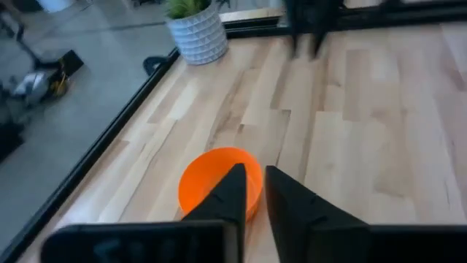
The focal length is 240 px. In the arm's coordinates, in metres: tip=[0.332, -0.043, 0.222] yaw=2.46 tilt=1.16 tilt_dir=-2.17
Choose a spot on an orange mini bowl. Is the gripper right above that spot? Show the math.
Orange mini bowl: pixel (206, 170)
Spot straight below the gripper: below the image
Error right in the image ≈ -0.091 m
Error up in the image ≈ 0.158 m
Image right, in the arm's axes = (cos(yaw), sin(yaw)) = (cos(2.46), sin(2.46)) = (-0.777, 0.630)
Image up, in the arm's axes = (-sin(yaw), cos(yaw)) = (-0.630, -0.777)
Move = error right · image right + error up · image up = -0.091 · (-0.777, 0.630) + 0.158 · (-0.630, -0.777) = (-0.029, -0.180) m
New position = tip + move = (0.332, -0.043) + (-0.029, -0.180) = (0.303, -0.223) m
Distance to move = √((-0.029)² + (-0.180)²) = 0.182 m
Lined up (within 0.02 m)? 0.182 ≥ 0.02, so no
